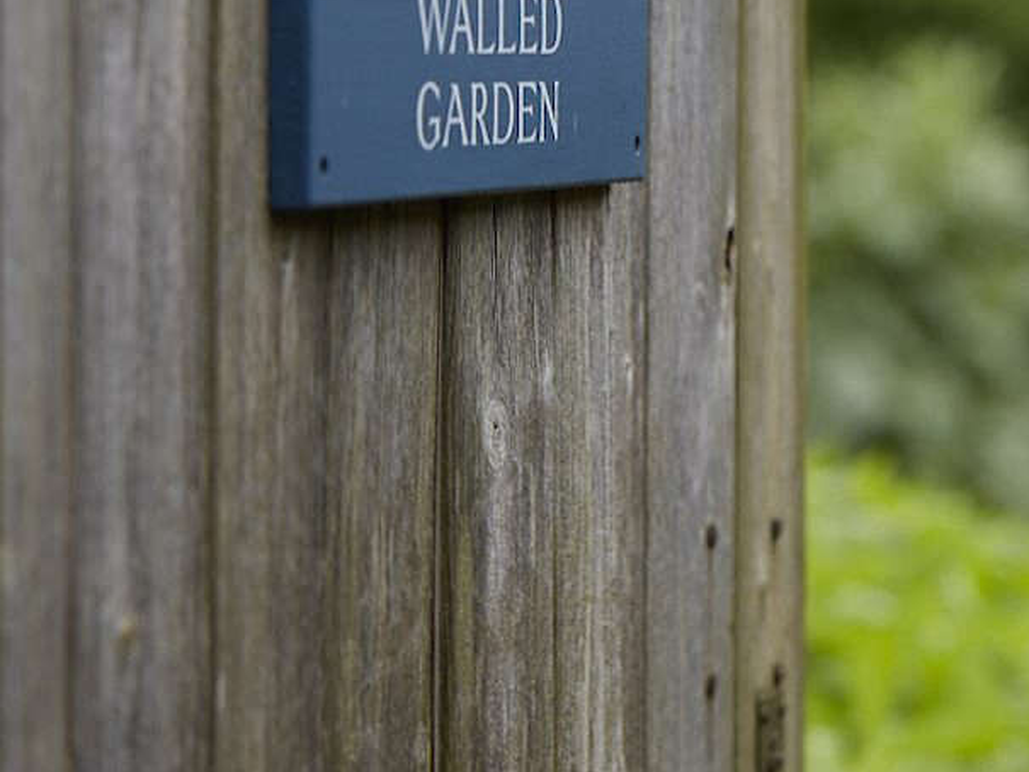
> Where along the depth axis is the blue sign plaque, counting from the camera? Answer in feet. No need to be exact. Number only.
5
